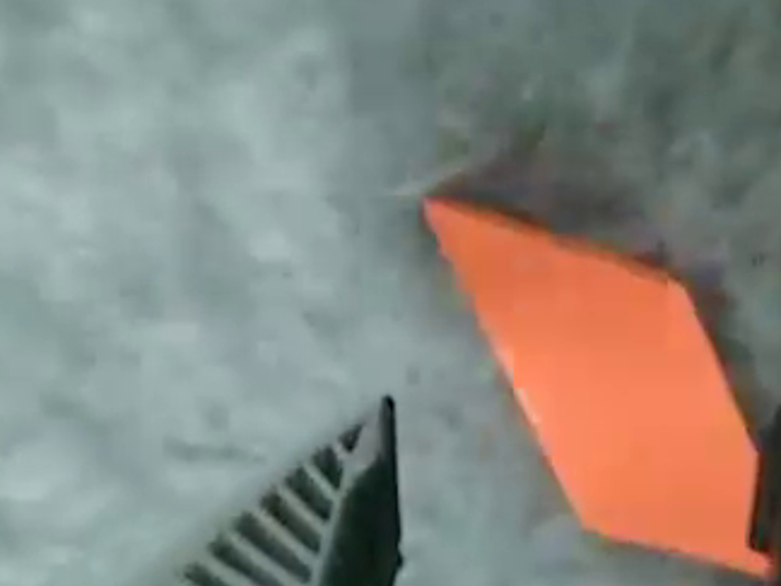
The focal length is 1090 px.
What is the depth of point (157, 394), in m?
0.148
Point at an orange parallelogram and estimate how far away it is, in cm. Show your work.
Position in the image: (601, 346)
Edge pixels: (528, 420), (705, 331)
Apparent size = √((705 − 528)² + (420 − 331)²) = 198 px
True size ≈ 2.5 cm
Depth = focal length × true size ÷ apparent size = 1090 × 2.5 ÷ 198 = 13.8 cm
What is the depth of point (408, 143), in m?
0.137
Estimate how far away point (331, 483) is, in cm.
11.1
